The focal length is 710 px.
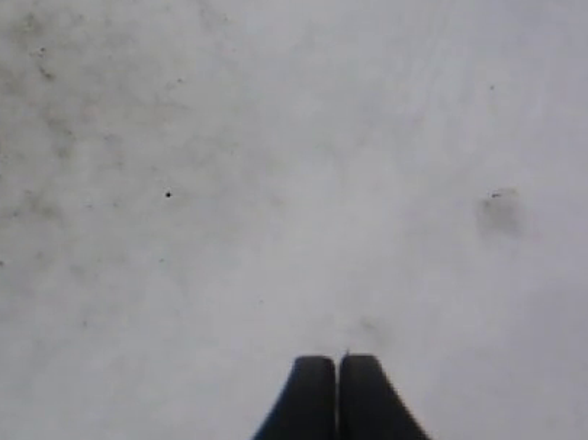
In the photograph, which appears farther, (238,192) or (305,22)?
(305,22)

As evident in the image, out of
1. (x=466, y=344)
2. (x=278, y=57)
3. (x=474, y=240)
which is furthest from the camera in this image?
(x=278, y=57)

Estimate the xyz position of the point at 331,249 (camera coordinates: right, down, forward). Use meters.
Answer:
(0.012, 0.009, 0.231)

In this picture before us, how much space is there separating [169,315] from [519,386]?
0.343ft

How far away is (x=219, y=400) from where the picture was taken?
0.661 feet

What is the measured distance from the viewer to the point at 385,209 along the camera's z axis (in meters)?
0.240

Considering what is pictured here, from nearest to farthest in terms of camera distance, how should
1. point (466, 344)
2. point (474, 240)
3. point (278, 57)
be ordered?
point (466, 344) → point (474, 240) → point (278, 57)

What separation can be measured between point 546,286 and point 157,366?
12.0 cm

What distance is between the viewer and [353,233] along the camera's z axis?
234 millimetres

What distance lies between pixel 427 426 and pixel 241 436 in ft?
0.166

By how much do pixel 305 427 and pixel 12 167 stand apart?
0.196 meters

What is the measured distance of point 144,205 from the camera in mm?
244

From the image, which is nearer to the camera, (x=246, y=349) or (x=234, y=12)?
(x=246, y=349)

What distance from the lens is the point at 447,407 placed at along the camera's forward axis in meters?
0.197

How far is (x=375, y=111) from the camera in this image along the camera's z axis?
0.880 feet

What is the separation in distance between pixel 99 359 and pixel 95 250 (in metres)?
0.039

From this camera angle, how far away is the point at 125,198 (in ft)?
0.806

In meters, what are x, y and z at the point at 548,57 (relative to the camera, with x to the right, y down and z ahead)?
(0.103, -0.066, 0.284)

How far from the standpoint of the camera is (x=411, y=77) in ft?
0.915

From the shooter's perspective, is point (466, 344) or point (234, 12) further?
point (234, 12)

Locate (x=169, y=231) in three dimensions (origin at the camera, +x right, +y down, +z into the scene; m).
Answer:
(-0.041, 0.004, 0.237)

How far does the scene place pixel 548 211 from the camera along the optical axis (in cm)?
23.7

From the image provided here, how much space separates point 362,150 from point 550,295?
0.083 meters
